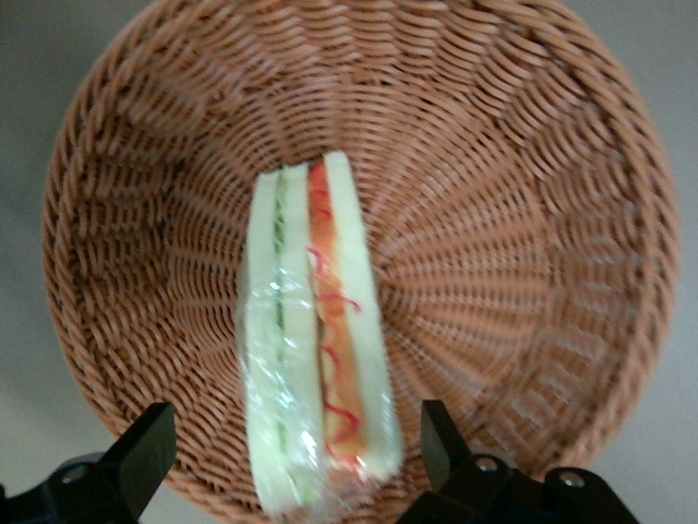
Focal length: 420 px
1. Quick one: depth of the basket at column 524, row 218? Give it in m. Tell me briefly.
0.218m.
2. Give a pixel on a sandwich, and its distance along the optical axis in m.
column 316, row 349, 0.149m
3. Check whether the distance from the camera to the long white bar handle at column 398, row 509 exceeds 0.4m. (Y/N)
I can't answer that: there isn't a long white bar handle in the photo.
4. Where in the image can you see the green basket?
I can't answer that: there isn't a green basket in the photo.
